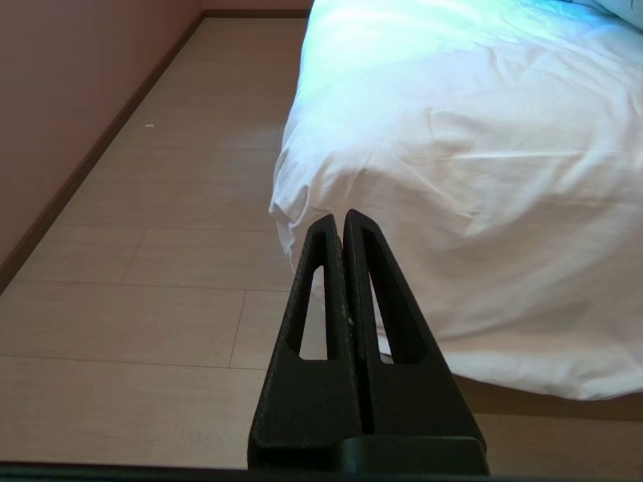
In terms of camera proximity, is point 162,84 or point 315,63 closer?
point 315,63

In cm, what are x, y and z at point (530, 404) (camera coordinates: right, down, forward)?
(36.9, 29.1, 77.8)

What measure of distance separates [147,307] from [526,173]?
80.9cm

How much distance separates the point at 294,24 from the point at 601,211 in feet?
7.06

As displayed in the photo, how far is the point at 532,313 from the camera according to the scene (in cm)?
45.6

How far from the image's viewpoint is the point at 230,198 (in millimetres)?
1201

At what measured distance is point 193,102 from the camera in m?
1.62

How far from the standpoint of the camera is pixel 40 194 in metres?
1.10

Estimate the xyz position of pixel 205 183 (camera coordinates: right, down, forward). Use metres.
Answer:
(-0.338, -0.168, 1.253)

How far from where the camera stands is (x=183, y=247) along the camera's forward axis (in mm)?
1064

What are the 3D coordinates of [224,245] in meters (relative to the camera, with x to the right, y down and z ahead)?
(-0.242, 0.011, 1.072)

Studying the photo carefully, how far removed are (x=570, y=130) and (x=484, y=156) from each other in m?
0.08

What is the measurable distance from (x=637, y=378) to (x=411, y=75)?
41.3 centimetres

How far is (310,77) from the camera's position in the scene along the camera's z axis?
19.99 inches

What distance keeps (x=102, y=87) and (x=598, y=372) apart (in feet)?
4.97

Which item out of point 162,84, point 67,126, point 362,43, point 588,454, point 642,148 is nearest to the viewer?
point 642,148

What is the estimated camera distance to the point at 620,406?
2.541 feet

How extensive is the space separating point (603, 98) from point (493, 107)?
0.10 metres

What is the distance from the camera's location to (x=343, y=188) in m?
0.39

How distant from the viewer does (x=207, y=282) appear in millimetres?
983

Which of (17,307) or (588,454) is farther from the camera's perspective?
(17,307)

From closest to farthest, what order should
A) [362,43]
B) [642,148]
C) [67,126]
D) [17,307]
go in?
1. [642,148]
2. [362,43]
3. [17,307]
4. [67,126]

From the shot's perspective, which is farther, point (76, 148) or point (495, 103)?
point (76, 148)
